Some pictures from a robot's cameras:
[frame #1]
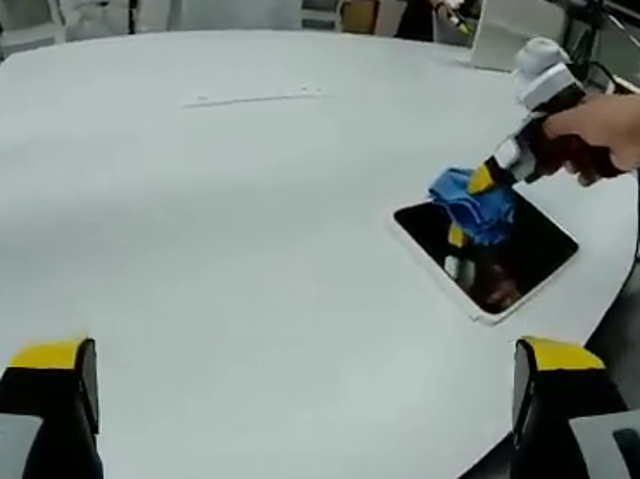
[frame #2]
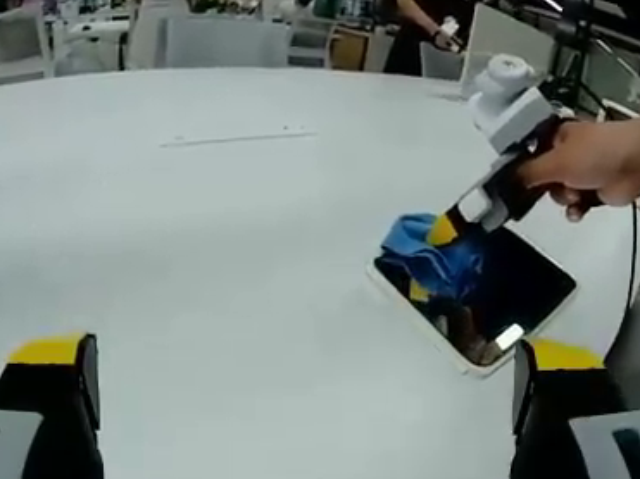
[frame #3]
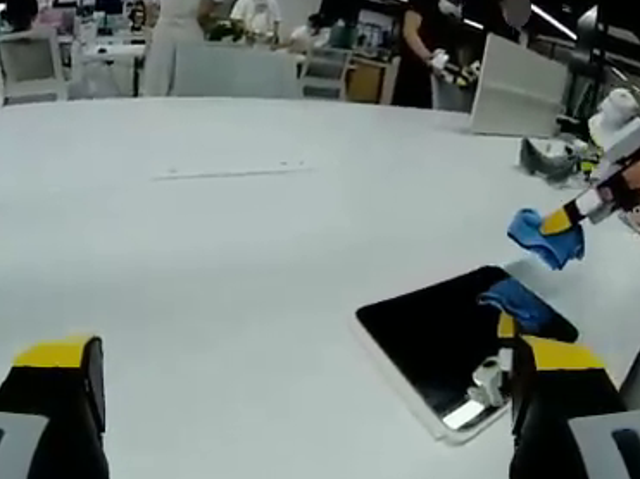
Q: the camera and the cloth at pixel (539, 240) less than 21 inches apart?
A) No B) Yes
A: B
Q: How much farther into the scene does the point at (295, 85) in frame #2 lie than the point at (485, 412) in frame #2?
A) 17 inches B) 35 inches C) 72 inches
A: B
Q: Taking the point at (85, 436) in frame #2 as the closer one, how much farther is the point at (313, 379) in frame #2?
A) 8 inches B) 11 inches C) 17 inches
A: A
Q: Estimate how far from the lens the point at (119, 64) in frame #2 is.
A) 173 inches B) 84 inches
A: B
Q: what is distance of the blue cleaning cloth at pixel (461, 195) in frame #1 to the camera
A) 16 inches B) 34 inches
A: A
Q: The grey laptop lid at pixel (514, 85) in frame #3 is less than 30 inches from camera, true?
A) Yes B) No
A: B
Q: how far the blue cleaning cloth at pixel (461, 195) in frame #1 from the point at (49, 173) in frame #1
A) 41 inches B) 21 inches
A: B
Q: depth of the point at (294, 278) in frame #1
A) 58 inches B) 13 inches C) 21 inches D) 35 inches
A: B
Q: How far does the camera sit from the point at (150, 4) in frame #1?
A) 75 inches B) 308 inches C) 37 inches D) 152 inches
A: A
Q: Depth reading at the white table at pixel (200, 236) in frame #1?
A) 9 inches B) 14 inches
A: B
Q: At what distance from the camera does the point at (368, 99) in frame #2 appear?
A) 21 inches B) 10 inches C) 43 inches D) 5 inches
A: C
